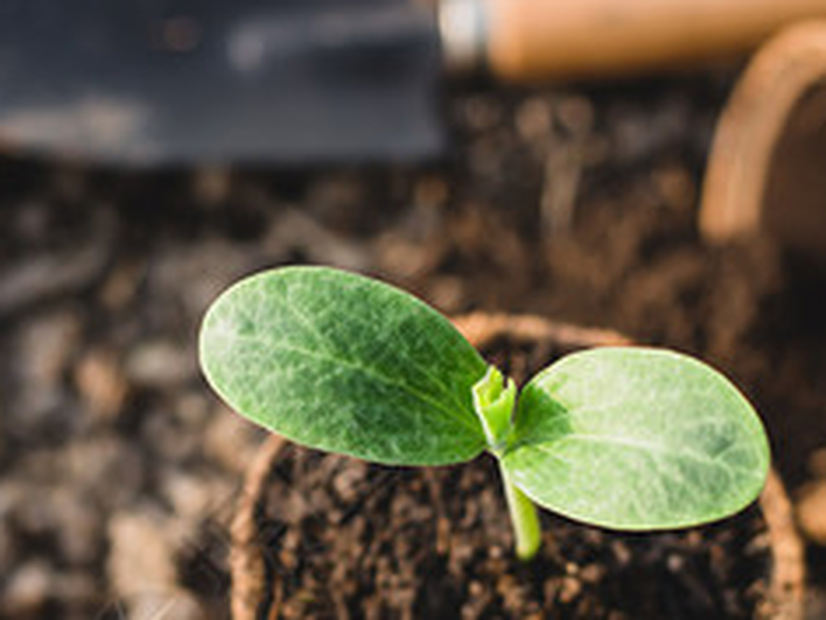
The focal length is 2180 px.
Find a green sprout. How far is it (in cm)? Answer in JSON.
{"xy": [467, 408], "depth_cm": 28.6}
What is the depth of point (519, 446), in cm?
28.3
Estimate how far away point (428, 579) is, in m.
0.317
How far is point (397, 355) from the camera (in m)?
0.283
